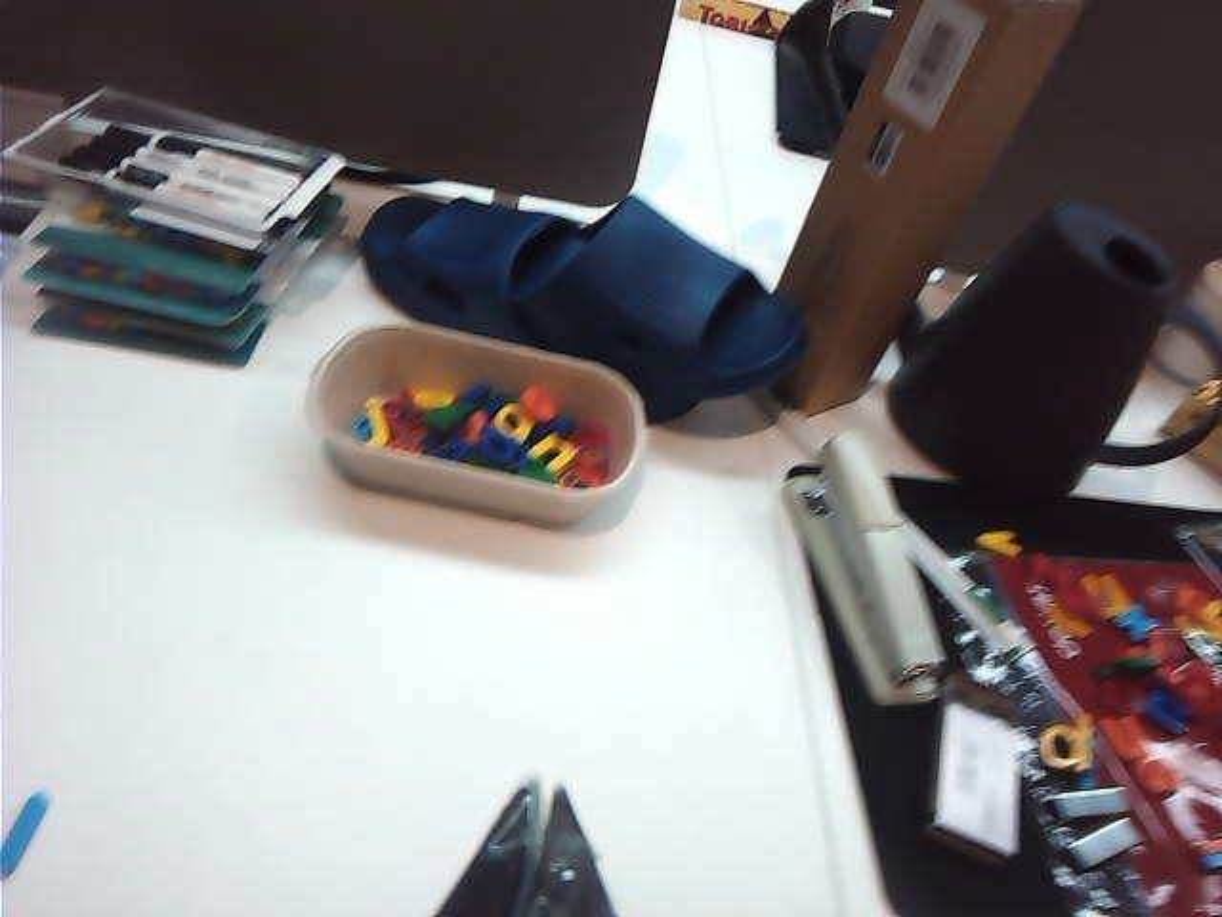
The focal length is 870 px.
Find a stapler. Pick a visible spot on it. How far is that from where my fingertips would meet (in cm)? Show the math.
Where the fingertips would meet: pixel (540, 794), depth ≈ 9.6 cm
Stapler: pixel (846, 516), depth ≈ 51.3 cm
Forward = object depth - fingertip depth = 51.3 - 9.6 = 41.7 cm
Right of the fingertips ≈ 14.2 cm
Down from the fingertips ≈ -0.1 cm
Straight-line distance = sqrt(forward^2 + right^2 + down^2) = sqrt(41.7^2 + 14.2^2 + (-0.1)^2) = 44.1 cm
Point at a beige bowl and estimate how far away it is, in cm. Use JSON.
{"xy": [379, 362], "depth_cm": 53.8}
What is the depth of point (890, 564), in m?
0.480
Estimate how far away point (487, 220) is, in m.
0.613
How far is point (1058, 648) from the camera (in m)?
0.517
